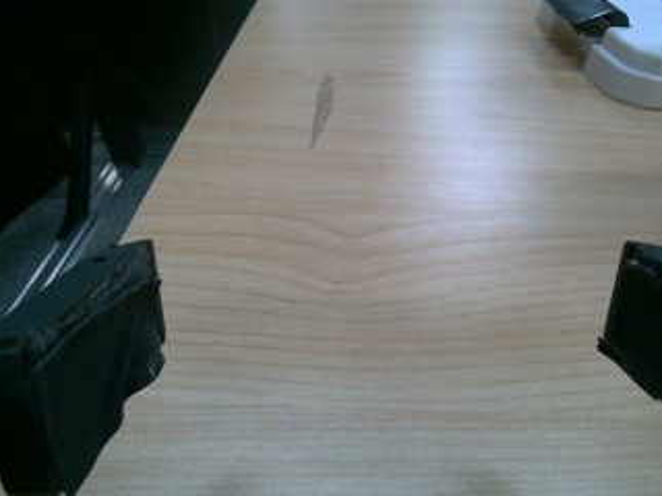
Looking through the camera, the spot at (327, 32) is about 34.3 cm away.
The depth of the spot at (590, 77) exceeds that of the spot at (495, 125) by 4.1 cm.
In this photo, of the spot at (253, 85) and the spot at (241, 362), the one closer to the camera is the spot at (241, 362).
The straight-line distance between the spot at (327, 32) and the spot at (253, 85) is 10.8 cm.
In camera coordinates, the spot at (464, 292) has a depth of 15.4 cm.
The spot at (265, 447) appears at a camera distance of 11.5 cm.
